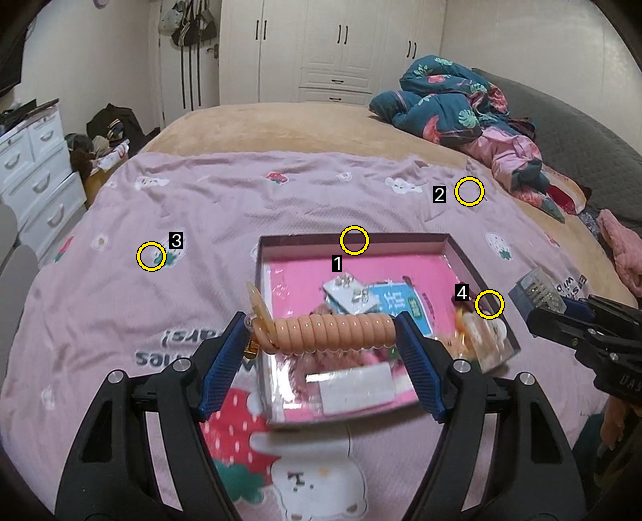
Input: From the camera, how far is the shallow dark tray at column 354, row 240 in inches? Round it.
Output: 14
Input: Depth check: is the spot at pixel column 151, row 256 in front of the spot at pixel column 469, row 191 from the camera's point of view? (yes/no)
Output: Yes
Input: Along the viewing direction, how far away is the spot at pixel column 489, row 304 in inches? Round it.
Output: 11
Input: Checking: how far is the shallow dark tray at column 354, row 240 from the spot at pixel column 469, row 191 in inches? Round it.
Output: 17
